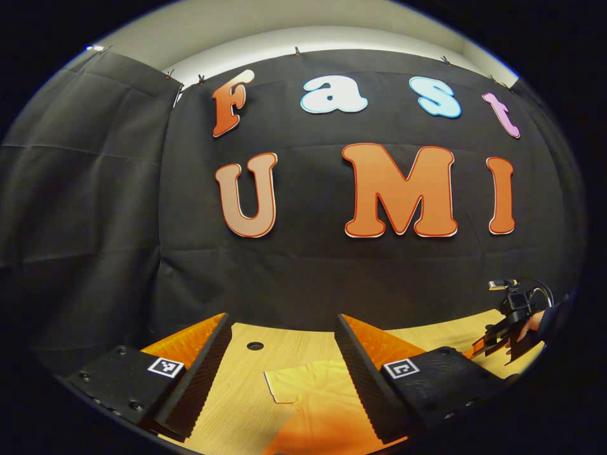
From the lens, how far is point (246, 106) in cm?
68.9

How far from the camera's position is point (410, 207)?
0.539 m

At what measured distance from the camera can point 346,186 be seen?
22.82 inches

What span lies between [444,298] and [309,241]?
54.1 centimetres

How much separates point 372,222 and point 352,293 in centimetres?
26.0

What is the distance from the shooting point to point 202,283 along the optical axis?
658 millimetres

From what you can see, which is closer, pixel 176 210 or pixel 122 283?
pixel 122 283

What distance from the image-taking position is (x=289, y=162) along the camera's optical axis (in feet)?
2.015

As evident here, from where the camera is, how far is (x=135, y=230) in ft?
1.784

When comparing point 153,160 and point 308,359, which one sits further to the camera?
point 153,160

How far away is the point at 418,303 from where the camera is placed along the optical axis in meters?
0.578

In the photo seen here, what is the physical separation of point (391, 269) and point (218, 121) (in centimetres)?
96.9

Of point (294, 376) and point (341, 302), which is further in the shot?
point (341, 302)

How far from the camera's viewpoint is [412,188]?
0.531 meters

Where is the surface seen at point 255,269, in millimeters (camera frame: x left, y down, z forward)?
(161, 160, 649)

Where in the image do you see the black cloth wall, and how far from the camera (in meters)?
(323, 278), 0.613 meters

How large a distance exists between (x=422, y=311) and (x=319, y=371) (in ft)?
1.425

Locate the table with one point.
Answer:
(246, 392)

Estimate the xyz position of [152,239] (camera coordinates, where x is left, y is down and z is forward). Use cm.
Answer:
(57.0, 5.1, 60.8)
